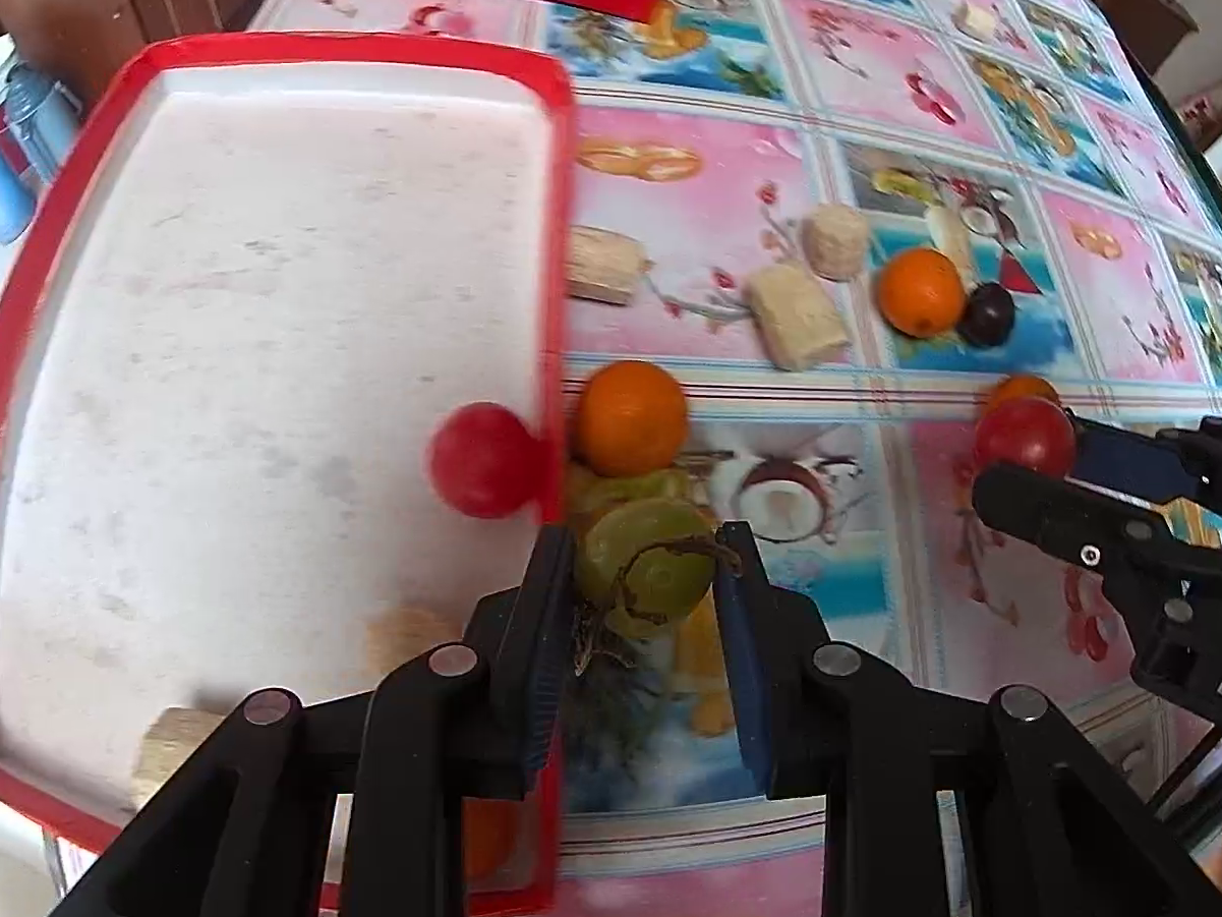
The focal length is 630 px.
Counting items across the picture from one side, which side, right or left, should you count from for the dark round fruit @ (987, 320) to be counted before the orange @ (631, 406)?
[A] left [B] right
B
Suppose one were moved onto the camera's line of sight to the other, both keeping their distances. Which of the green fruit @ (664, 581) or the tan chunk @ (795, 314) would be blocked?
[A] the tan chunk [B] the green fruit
A
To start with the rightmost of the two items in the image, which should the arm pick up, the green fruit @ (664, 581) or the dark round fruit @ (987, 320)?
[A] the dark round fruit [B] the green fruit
A
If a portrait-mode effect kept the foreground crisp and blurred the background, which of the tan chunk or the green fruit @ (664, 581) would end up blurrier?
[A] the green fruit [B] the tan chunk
B
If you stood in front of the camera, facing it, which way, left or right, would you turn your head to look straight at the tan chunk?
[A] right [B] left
B
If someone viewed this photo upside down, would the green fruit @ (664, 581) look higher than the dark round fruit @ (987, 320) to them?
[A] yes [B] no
A
